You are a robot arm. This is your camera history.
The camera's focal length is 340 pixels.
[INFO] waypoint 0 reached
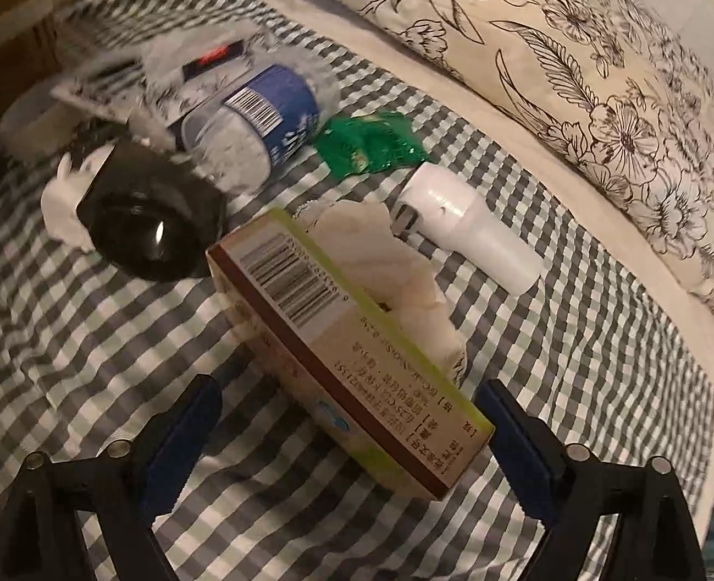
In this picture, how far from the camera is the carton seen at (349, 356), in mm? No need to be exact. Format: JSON {"answer_mm": 91}
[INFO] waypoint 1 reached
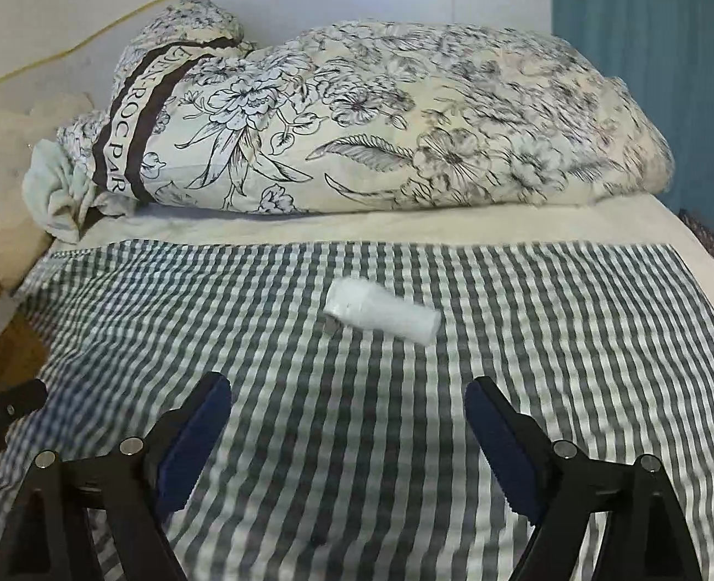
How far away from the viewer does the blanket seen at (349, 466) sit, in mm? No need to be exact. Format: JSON {"answer_mm": 211}
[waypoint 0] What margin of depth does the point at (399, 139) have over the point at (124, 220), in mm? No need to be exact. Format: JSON {"answer_mm": 93}
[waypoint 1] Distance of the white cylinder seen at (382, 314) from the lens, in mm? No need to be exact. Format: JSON {"answer_mm": 277}
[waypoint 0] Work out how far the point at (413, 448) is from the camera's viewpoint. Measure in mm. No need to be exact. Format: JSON {"answer_mm": 85}
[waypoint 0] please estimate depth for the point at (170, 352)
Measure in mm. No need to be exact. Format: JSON {"answer_mm": 139}
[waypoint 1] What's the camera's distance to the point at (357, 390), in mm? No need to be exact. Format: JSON {"answer_mm": 257}
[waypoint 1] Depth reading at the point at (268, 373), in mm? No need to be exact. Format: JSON {"answer_mm": 274}
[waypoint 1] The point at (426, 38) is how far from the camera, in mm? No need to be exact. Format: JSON {"answer_mm": 515}
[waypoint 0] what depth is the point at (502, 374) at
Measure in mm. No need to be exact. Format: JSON {"answer_mm": 184}
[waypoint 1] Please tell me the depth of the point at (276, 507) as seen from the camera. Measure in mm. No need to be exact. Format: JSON {"answer_mm": 185}
